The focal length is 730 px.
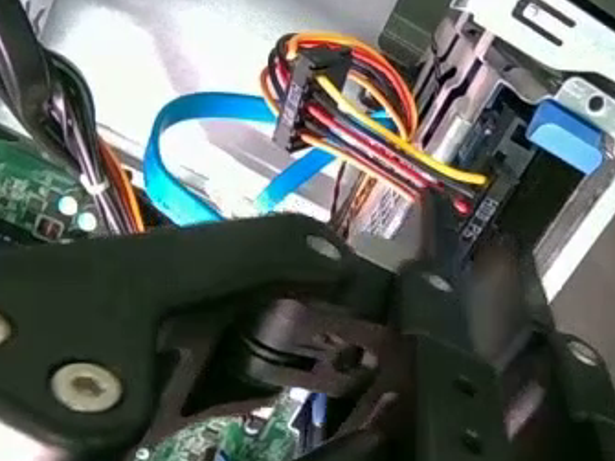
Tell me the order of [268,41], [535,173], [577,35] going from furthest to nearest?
1. [268,41]
2. [535,173]
3. [577,35]

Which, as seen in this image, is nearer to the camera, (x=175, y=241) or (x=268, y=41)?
(x=175, y=241)

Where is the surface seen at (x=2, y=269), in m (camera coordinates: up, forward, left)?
(-0.004, 0.083, 0.032)

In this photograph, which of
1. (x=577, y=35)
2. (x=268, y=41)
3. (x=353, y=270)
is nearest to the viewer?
(x=353, y=270)

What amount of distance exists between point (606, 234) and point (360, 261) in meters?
0.202

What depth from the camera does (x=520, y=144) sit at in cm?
16.2

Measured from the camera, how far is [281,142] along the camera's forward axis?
16.9 cm

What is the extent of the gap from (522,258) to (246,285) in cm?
7.3

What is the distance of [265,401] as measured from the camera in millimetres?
110

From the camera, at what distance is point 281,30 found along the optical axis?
0.309 meters

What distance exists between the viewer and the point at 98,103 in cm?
32.8

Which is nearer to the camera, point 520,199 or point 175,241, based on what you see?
point 175,241

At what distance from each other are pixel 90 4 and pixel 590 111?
0.744 feet

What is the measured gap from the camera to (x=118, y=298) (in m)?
0.086

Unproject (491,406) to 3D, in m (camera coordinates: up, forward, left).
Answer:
(-0.023, 0.090, -0.023)

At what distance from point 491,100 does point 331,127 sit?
0.037 meters

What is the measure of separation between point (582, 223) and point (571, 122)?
26mm

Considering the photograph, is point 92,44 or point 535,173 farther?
point 92,44

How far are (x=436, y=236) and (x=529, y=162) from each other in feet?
0.124

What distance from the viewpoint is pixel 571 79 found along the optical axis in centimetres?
14.9

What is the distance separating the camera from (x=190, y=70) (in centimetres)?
31.9

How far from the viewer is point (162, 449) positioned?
370 millimetres

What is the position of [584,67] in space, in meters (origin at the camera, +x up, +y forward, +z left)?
(0.032, 0.139, -0.054)
